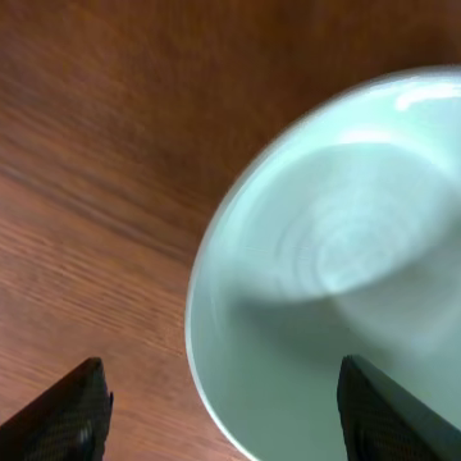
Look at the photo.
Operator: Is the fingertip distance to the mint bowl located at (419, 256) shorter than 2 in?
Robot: no
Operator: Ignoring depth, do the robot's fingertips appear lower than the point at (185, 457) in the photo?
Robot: no
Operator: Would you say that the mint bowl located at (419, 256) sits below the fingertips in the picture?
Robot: no
